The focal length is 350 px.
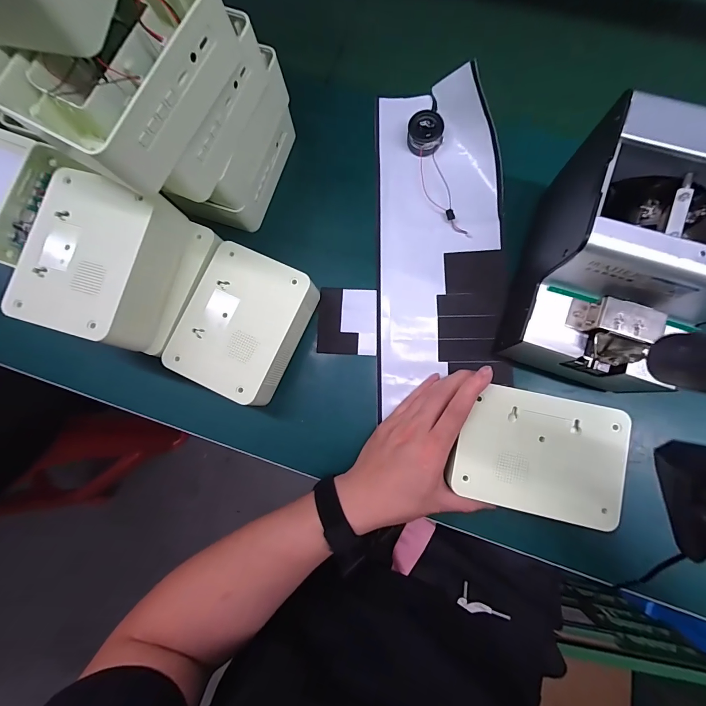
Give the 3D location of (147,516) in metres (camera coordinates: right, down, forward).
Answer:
(-0.647, 0.515, 1.098)

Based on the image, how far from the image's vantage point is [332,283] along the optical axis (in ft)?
1.57

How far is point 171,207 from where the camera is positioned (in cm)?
31.4

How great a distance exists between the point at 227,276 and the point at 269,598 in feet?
1.00

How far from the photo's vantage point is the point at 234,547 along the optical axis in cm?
31.8

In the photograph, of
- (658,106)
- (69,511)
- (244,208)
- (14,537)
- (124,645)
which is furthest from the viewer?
(69,511)

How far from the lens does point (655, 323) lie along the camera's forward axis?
261 mm

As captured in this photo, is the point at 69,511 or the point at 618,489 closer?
the point at 618,489

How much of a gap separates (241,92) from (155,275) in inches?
6.87

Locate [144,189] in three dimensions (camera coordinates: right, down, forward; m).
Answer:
(-0.150, -0.117, 0.251)

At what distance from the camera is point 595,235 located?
23.4 cm

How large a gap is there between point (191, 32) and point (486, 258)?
312 millimetres

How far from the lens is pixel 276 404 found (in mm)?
380

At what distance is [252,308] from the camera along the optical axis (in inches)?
13.35

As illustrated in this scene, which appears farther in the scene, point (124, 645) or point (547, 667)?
point (547, 667)

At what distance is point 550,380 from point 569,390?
0.02 m

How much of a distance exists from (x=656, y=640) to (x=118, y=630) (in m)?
0.94

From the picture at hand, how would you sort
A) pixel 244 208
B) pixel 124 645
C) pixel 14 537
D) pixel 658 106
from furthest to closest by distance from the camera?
pixel 14 537 > pixel 244 208 > pixel 124 645 > pixel 658 106

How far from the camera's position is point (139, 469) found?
3.372 ft

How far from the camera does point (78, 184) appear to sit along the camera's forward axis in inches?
12.11

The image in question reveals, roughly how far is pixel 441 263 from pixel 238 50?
25.6 centimetres

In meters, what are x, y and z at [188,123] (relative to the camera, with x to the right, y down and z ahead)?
(-0.121, -0.169, 0.256)
